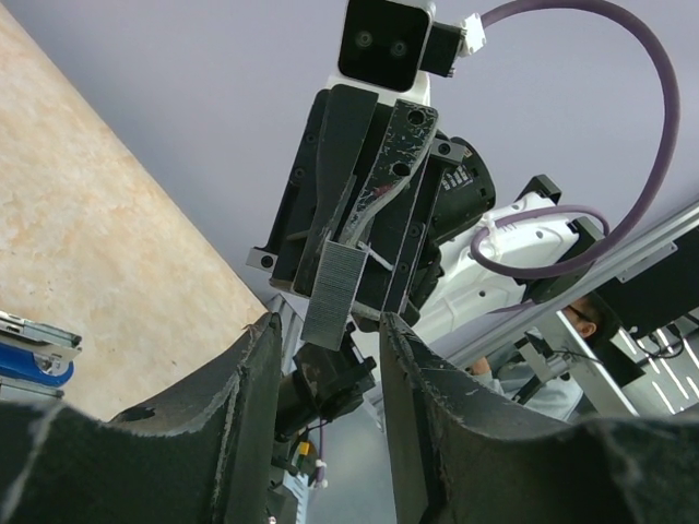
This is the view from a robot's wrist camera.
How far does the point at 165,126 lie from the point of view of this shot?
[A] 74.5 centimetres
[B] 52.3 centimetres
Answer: A
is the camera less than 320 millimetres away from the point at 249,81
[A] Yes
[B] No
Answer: B
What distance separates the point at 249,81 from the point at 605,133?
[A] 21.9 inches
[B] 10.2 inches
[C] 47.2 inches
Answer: A
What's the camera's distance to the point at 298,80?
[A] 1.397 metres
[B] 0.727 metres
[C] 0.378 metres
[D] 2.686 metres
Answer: B
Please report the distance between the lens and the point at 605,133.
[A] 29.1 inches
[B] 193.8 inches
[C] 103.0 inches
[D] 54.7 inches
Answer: A
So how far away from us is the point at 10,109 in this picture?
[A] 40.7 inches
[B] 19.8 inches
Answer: B
